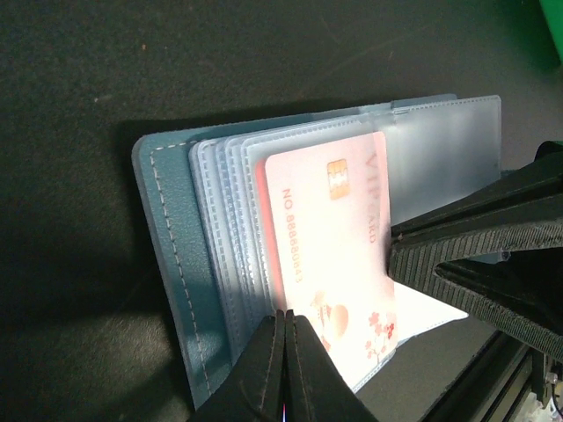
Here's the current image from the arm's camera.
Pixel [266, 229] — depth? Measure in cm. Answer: Roughly 8.8 cm
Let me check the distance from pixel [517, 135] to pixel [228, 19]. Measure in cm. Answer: Roughly 25.0 cm
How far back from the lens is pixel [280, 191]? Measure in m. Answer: Roughly 0.088 m
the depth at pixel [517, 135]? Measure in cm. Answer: Roughly 25.5 cm
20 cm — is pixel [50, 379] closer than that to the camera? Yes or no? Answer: Yes
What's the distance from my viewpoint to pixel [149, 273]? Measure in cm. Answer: Roughly 8.3 cm
